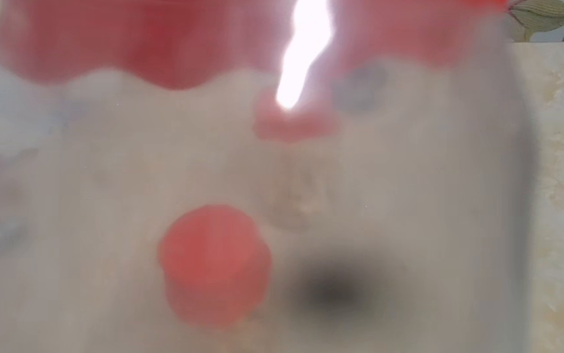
Measured from the camera, the surface at <538, 297> is 38 cm away.
The direct distance between the surface at <528, 275> and the surface at <541, 81> works out to 26 cm.
From the viewpoint of this photo, the surface at <528, 275> is 39 cm away.
